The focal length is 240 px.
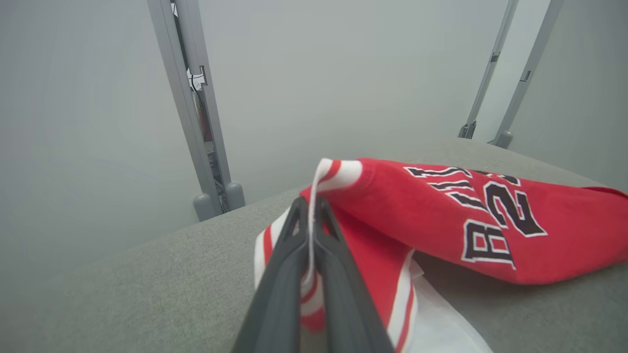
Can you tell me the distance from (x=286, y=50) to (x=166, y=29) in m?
0.220

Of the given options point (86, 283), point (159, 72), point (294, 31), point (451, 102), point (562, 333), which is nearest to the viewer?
point (562, 333)

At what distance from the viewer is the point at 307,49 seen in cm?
51.9

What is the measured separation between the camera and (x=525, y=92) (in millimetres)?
774

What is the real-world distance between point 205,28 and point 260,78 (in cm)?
12.7

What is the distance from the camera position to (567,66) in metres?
0.664

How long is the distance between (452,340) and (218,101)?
51.1 cm

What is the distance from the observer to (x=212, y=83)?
45.7cm

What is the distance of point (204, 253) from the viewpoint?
245 millimetres

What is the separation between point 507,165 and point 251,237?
18.57 inches

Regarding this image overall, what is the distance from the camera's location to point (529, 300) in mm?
200

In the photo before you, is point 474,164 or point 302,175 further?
point 302,175

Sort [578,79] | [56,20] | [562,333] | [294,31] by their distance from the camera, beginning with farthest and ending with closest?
[578,79]
[294,31]
[56,20]
[562,333]

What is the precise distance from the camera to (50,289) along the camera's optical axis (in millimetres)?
207

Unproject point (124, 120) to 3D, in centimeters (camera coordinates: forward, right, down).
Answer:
(39.8, -32.0, -11.2)

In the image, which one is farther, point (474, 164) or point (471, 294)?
point (474, 164)

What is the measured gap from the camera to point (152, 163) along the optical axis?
0.454 metres

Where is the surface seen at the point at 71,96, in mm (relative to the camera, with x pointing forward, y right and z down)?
(344, -363, -135)

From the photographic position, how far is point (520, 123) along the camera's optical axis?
2.652 feet

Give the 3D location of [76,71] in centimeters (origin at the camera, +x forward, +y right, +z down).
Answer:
(33.4, -34.8, -16.8)

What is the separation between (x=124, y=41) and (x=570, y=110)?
1112 mm

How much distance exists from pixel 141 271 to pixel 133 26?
1.187ft

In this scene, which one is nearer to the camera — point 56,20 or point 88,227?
point 56,20
